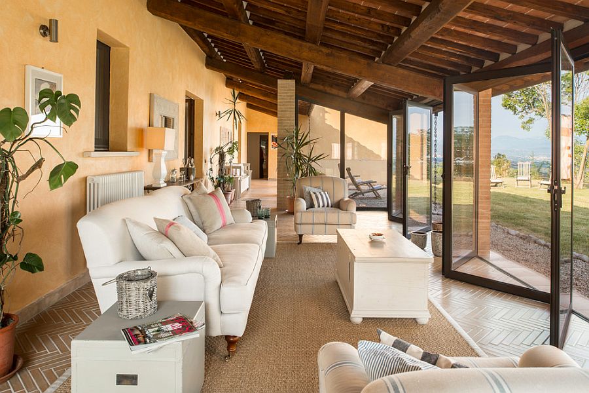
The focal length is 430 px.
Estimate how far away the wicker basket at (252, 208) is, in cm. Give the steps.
Endpoints: (253, 198), (253, 217)
Physical span: about 24.3 cm
Span in the image = 217 - 198 = 19 px
Depth = focal length * physical span / span in the image = 430 * 24.3 / 19 = 549.9 cm
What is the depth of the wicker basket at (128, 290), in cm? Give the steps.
Endpoints: (101, 285), (157, 285)
Physical span: about 27.3 cm
Span in the image = 157 - 101 = 56 px
Depth = focal length * physical span / span in the image = 430 * 27.3 / 56 = 209.6 cm
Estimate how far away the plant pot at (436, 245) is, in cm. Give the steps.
Endpoints: (436, 230), (436, 256)
Physical span: about 32.8 cm
Span in the image = 256 - 230 = 26 px
Depth = focal length * physical span / span in the image = 430 * 32.8 / 26 = 542.5 cm
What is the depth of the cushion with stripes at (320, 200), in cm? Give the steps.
Endpoints: (311, 198), (330, 198)
Physical span: about 28.0 cm
Span in the image = 330 - 311 = 19 px
Depth = focal length * physical span / span in the image = 430 * 28.0 / 19 = 633.7 cm
